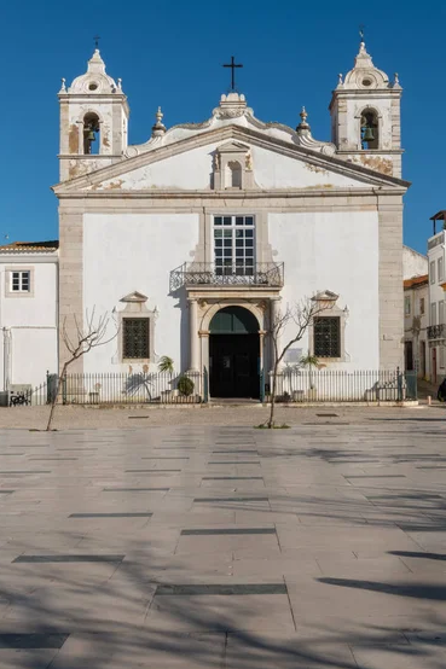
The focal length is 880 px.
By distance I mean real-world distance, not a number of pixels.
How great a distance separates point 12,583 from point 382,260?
1115 inches

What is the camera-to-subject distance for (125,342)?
33186 millimetres

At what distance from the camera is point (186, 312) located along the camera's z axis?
33032 mm

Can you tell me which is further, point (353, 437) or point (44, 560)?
point (353, 437)

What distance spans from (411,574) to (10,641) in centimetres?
284

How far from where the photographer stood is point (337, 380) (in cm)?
3265

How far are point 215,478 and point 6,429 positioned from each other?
12565 mm

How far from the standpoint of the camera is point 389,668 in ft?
14.0

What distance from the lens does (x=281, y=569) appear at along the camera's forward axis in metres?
6.39

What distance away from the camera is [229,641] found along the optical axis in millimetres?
4759

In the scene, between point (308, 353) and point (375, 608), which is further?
point (308, 353)

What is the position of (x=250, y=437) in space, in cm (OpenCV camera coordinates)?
(62, 230, 1951)

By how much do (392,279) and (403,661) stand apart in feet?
96.3

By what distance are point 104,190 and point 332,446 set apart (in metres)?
19.2

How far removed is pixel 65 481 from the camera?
11859 mm

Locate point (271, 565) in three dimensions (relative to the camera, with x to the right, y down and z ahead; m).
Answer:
(0.36, 1.72, 6.53)

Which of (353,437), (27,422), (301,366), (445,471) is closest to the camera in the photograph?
(445,471)

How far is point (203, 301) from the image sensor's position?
108 ft

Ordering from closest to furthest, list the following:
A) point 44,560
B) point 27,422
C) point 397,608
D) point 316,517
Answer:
point 397,608, point 44,560, point 316,517, point 27,422

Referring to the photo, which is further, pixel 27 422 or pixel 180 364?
pixel 180 364

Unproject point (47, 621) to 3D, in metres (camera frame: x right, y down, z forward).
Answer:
(-1.03, 1.69, 5.19)

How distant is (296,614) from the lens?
522cm

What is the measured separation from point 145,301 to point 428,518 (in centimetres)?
2530
